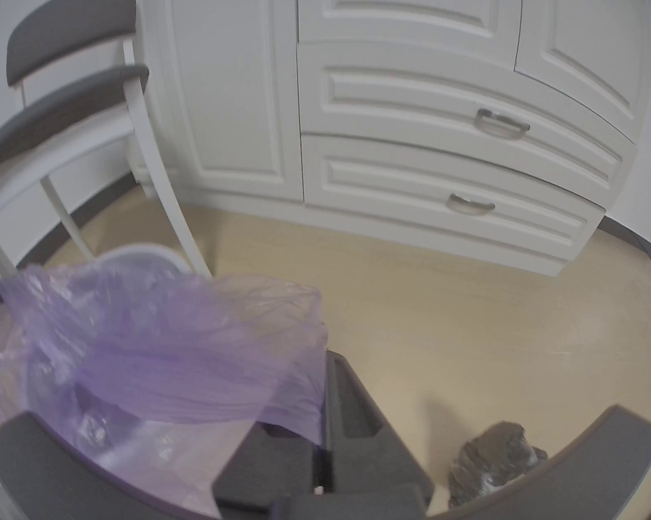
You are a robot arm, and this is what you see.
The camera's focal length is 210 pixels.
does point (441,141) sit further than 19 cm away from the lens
Yes.
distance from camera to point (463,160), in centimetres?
35.3 cm.
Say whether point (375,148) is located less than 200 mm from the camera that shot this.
No.
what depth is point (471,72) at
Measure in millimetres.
236 mm.
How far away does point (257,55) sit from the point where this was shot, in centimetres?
30.6 cm.
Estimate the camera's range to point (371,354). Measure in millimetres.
360 mm.
